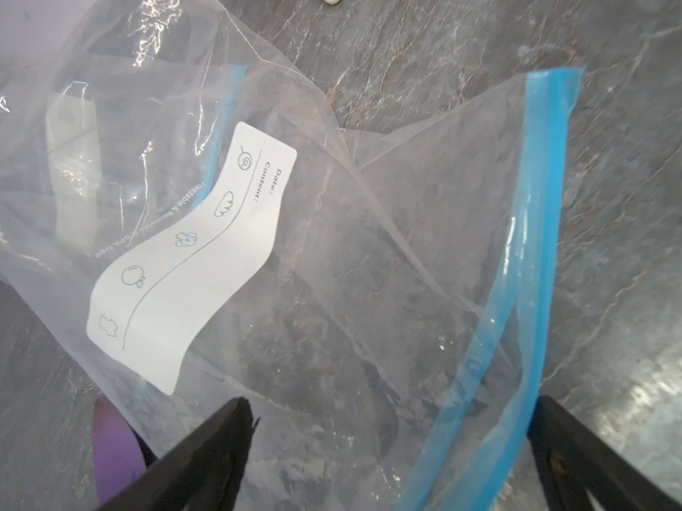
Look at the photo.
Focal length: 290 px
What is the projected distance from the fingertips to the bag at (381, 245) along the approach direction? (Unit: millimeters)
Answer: 88
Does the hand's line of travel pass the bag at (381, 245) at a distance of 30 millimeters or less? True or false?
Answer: true
